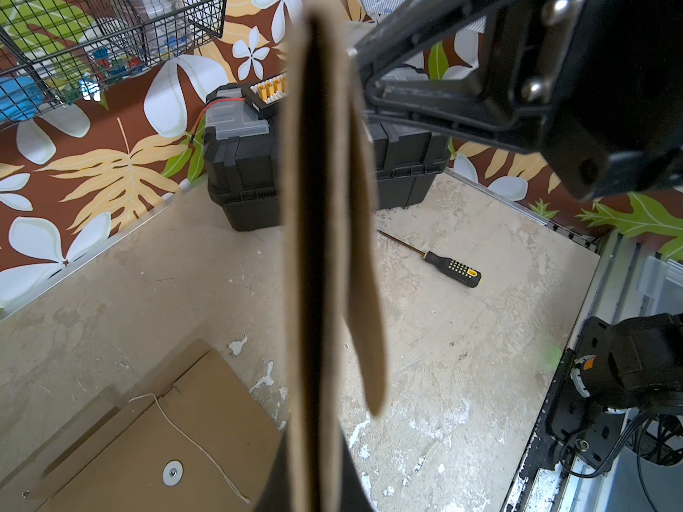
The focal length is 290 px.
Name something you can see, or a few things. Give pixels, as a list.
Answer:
- bag [316,266]

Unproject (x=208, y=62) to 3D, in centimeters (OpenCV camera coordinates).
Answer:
(-26.1, -35.5, 53.5)

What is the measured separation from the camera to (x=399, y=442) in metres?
0.39

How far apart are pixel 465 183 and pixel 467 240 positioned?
0.15 m

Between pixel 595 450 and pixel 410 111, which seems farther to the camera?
pixel 595 450

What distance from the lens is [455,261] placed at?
514 millimetres

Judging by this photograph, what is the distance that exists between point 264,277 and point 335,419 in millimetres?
444

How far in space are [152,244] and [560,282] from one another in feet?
2.44

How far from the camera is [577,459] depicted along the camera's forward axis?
1.299ft

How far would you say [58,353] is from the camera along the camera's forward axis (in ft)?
1.34

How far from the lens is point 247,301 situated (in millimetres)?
475

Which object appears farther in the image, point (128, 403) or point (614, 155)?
point (128, 403)

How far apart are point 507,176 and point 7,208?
923 mm

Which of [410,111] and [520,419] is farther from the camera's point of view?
[520,419]

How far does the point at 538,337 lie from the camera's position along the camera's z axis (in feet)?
1.57

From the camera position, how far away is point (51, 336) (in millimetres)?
421

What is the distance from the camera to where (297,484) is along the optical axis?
0.06 meters

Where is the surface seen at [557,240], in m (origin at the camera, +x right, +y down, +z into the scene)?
(0.405, -0.028, 0.584)
